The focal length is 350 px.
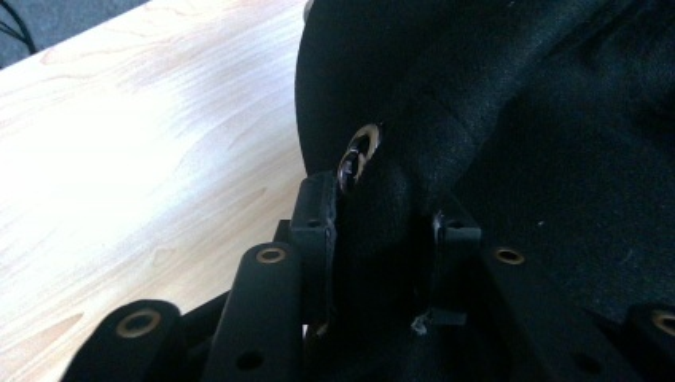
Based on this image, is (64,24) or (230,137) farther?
(64,24)

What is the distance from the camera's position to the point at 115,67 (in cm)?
29.1

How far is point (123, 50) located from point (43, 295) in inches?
8.27

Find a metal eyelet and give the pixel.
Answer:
[358,155]

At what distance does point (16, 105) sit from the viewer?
0.275 m

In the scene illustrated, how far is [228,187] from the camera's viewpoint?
0.304 meters

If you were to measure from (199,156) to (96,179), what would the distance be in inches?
3.28

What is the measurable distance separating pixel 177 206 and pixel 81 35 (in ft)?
0.534

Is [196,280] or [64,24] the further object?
[64,24]

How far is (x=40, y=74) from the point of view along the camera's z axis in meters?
0.279

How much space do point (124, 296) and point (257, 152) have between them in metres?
0.162

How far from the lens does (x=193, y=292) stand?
0.293m

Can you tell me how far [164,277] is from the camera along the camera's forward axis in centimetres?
28.9

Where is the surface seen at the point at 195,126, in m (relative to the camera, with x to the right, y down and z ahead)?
(-0.125, -0.057, 0.302)

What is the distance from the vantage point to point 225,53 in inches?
12.26

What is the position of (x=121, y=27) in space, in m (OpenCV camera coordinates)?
(-0.185, -0.140, 0.294)

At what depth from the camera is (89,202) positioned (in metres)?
0.281

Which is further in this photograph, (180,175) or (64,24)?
(64,24)
